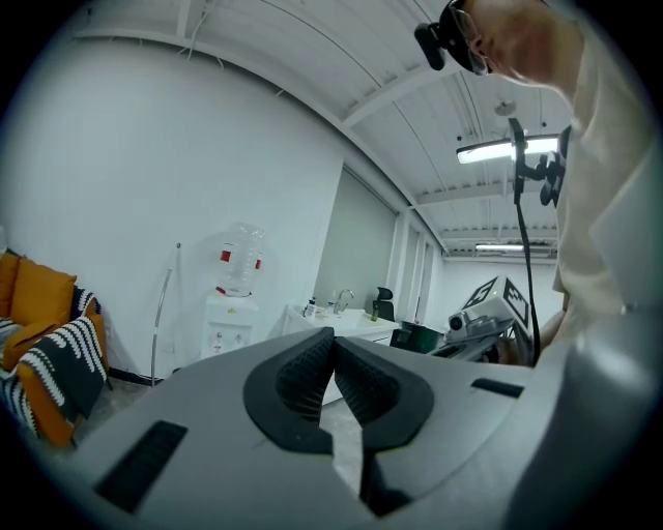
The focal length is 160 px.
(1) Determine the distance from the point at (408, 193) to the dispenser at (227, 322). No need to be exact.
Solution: 287 cm
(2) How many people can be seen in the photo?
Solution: One
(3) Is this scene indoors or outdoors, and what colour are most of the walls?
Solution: Indoors, with white walls
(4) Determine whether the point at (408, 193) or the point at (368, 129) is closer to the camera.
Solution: the point at (368, 129)
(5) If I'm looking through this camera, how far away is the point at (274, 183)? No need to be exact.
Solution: 116 cm
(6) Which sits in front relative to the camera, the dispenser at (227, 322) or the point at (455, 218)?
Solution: the dispenser at (227, 322)
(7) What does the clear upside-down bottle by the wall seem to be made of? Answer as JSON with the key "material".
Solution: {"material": "plastic"}
